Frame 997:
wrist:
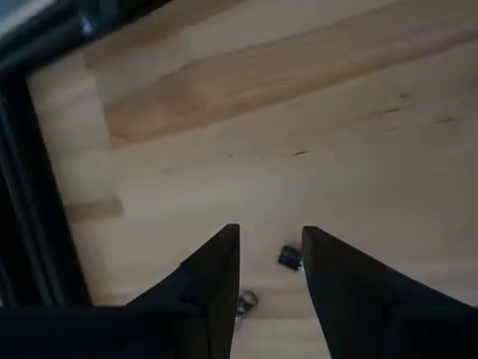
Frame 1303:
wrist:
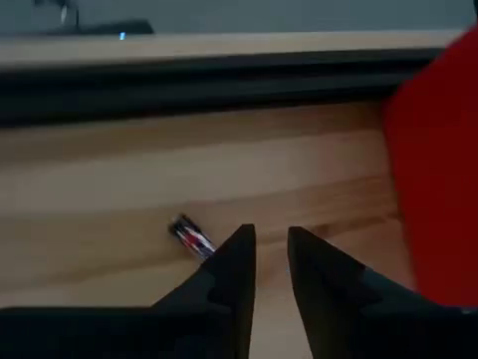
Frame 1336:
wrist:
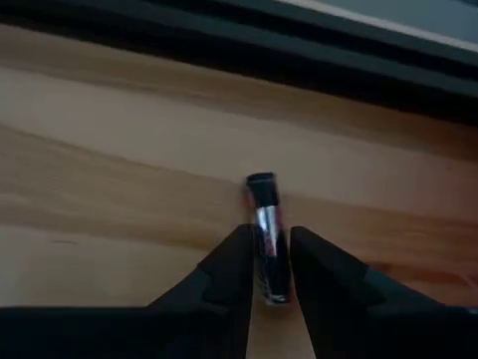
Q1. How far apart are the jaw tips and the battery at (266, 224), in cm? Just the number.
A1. 0.6

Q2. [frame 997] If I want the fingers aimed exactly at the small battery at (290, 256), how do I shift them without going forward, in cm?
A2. right by 1.6 / down by 3.9

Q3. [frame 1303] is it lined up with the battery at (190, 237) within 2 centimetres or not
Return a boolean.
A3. false

